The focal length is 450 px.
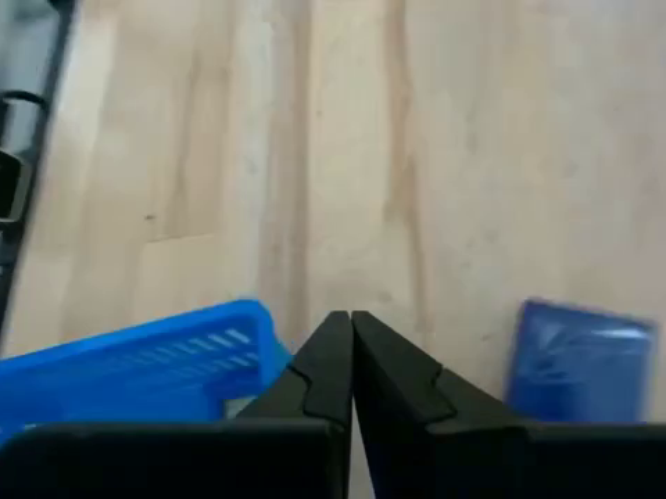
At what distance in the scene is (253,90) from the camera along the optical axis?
234 millimetres

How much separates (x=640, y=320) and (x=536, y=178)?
0.193ft

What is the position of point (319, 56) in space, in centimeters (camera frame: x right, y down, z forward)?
(-0.7, -9.7, 22.5)

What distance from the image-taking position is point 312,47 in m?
0.229

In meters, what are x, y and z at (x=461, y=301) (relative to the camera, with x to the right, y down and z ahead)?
(0.046, 0.019, 0.165)

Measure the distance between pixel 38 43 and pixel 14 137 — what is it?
0.097 m

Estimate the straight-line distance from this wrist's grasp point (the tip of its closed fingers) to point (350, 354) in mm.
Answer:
31

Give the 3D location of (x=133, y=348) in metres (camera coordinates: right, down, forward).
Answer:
(-0.066, 0.033, 0.145)

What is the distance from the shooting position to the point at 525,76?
0.605 ft

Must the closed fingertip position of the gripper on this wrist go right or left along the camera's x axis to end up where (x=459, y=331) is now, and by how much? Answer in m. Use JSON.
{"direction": "right", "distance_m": 0.041}

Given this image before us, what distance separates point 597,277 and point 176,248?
0.580ft

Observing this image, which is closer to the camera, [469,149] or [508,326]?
[508,326]

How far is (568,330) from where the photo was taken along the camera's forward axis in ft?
0.446

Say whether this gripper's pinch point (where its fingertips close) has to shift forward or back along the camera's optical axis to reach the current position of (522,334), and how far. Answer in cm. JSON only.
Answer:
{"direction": "forward", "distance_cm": 3.0}

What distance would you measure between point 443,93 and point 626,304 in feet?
0.350

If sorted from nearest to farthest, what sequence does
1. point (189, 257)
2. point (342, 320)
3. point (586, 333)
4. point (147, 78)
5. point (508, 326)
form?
point (342, 320)
point (586, 333)
point (508, 326)
point (189, 257)
point (147, 78)

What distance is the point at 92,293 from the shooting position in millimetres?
228

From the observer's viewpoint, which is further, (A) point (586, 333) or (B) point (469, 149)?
(B) point (469, 149)

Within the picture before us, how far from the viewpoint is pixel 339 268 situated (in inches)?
7.29

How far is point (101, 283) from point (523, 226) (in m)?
0.202

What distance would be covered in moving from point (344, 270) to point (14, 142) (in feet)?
0.792

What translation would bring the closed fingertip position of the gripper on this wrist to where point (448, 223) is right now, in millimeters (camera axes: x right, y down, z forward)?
(41, -29, 66)

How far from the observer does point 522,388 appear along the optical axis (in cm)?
13.4

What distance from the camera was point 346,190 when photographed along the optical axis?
19.6 centimetres

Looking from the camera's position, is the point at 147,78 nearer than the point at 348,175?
No

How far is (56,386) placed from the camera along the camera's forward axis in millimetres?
166

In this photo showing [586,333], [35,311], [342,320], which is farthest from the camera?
[35,311]
